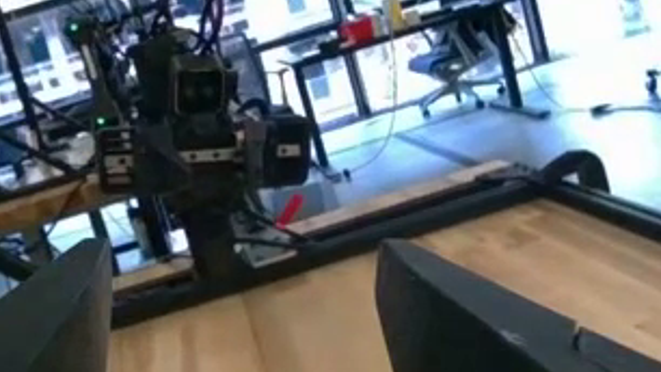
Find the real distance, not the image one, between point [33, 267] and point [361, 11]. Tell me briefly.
In the real scene, point [33, 267] and point [361, 11] are separated by 12.8 ft, point to point.
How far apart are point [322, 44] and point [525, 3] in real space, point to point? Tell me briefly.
Going straight from point [322, 44] to point [525, 3] covers 4.3 ft.
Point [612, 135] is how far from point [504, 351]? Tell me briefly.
The 3D distance between point [504, 351] and point [612, 135] comes to 13.3 ft.
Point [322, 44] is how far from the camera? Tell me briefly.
Point [322, 44] has a depth from the camera of 14.0 ft.
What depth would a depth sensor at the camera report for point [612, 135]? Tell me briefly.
The range from the camera to point [612, 135] is 12.7 ft.
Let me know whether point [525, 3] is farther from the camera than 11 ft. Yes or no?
Yes
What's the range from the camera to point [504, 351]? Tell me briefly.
The distance between the lens and point [504, 351] is 0.3 ft.
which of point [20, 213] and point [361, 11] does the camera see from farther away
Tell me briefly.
When point [20, 213] and point [361, 11] are compared by camera distance, the farther is point [361, 11].
